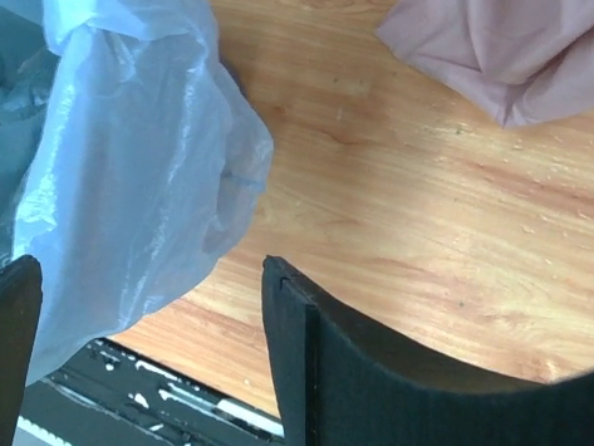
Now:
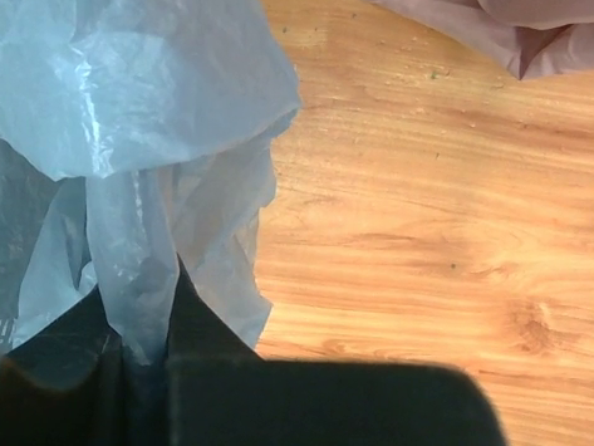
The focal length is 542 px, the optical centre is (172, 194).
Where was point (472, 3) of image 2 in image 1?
[476, 66]
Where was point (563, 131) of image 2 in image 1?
[580, 197]
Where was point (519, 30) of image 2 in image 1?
[509, 89]
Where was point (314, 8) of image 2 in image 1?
[361, 65]
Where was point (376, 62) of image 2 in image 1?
[408, 113]
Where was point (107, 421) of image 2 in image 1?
on the gripper
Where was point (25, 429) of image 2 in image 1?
on the gripper
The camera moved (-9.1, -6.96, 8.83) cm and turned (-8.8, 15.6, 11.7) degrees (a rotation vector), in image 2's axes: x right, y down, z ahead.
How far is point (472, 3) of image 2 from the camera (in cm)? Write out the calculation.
In image 1: (476, 66)
Lens distortion: small
Without the rotation = (476, 66) rotated by (8.8, -15.6, -11.7) degrees = (278, -51)
Disparity in x = 278 - 472 = -194 px
Pixels from centre = 278 - 172 = 106 px
Depth = (focal length * move right - pixels from centre * move ahead) / disparity = (542 * (-9.1) - 106 * 8.83) / (-194) = (-4932.2 - 935.98) / (-194) = -5868.18 / (-194) = 30.2 cm
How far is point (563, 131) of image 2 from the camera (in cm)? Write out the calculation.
In image 1: (580, 197)
Lens distortion: small
Without the rotation = (580, 197) rotated by (8.8, -15.6, -11.7) degrees = (376, 60)
Disparity in x = 376 - 563 = -187 px
Pixels from centre = 376 - 172 = 204 px
Depth = (focal length * move right - pixels from centre * move ahead) / disparity = (542 * (-9.1) - 204 * 8.83) / (-187) = (-4932.2 - 1801.32) / (-187) = -6733.52 / (-187) = 36.0 cm
